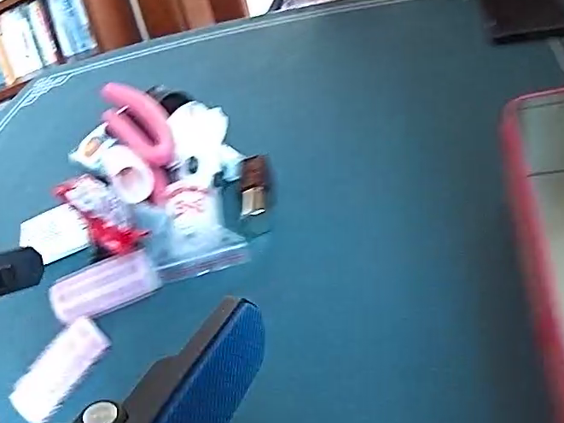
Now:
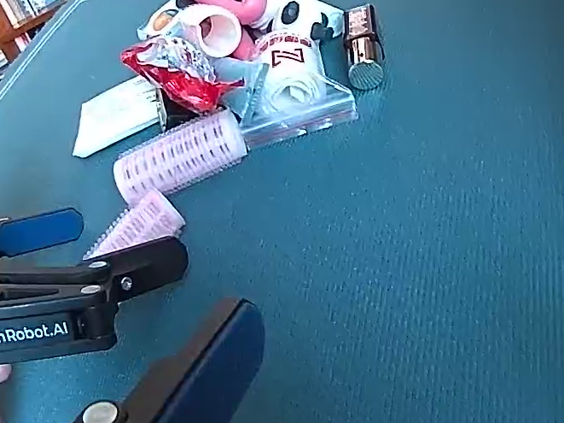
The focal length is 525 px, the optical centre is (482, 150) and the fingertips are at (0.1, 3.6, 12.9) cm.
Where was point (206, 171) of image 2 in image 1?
[126, 301]
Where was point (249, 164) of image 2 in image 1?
[160, 297]
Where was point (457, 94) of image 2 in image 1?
[331, 241]
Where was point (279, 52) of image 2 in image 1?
[184, 202]
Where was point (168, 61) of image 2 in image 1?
[92, 206]
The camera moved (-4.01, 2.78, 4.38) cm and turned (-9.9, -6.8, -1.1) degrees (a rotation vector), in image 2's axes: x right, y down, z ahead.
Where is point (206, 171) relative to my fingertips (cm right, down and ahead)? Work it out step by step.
Match in image 1: (126, 301)
Lens distortion: too large to triangulate
Depth by eye ≈ 23.7 cm
Right of the camera ≈ -13.8 cm
Down from the camera ≈ 1.1 cm
Offset = (right, down, depth) − fingertips = (-13.8, 1.1, 23.7) − (0.1, 3.6, 12.9) = (-13.9, -2.5, 10.8) cm
Would closing now pinch that exact spot? no
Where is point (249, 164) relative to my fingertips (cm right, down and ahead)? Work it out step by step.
Match in image 1: (160, 297)
Lens distortion: too large to triangulate
Depth by eye ≈ 24.7 cm
Right of the camera ≈ -11.8 cm
Down from the camera ≈ 0.7 cm
Offset = (right, down, depth) − fingertips = (-11.8, 0.7, 24.7) − (0.1, 3.6, 12.9) = (-11.9, -2.9, 11.8) cm
Would closing now pinch that exact spot? no
